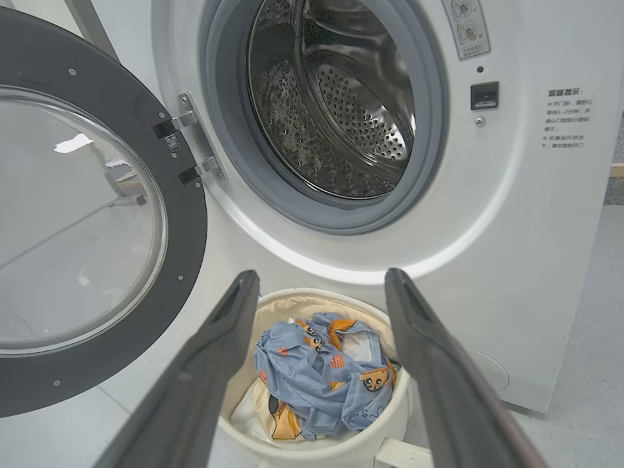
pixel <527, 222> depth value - 28.0 centimetres
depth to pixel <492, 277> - 33.2 centimetres
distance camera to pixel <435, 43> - 25.7 centimetres
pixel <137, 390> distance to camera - 70.8 centimetres
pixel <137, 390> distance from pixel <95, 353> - 33.3 centimetres
